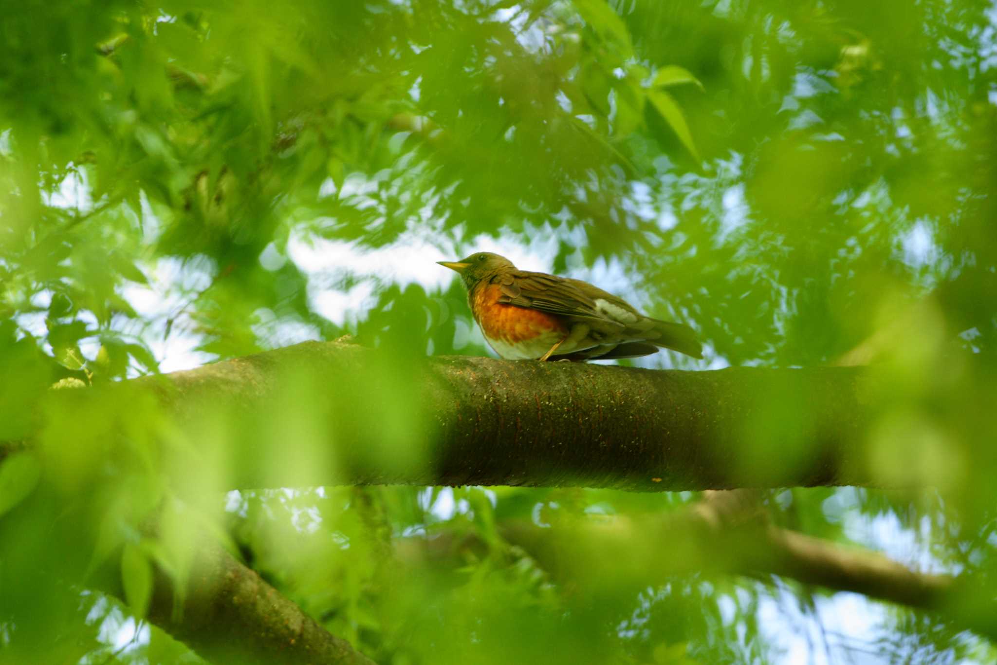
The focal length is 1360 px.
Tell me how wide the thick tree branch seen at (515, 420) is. From the image, the width of the thick tree branch seen at (515, 420) is estimated at 7.9 cm.
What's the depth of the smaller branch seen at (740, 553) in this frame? Looking through the camera, the smaller branch seen at (740, 553) is about 112.8 cm away.
